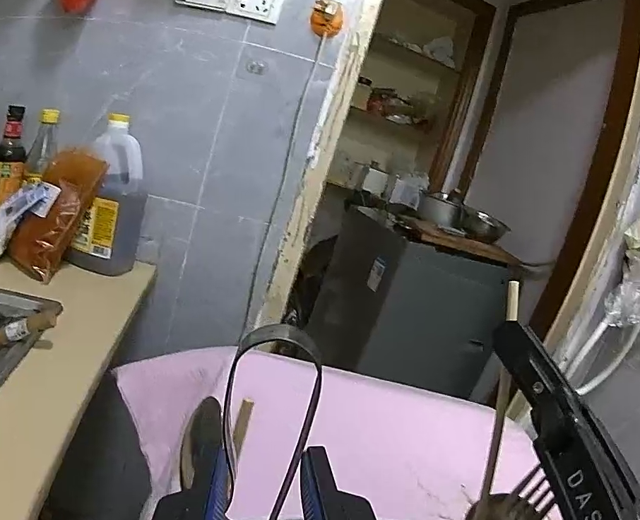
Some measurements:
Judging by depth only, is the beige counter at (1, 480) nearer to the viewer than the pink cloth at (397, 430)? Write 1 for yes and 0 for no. 1
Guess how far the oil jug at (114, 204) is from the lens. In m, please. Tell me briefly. Maybe 0.595m.
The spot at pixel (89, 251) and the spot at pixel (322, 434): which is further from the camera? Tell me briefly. Farther: the spot at pixel (89, 251)
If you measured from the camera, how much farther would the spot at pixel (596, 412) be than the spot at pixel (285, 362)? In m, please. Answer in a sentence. The spot at pixel (596, 412) sits 0.407m further back.
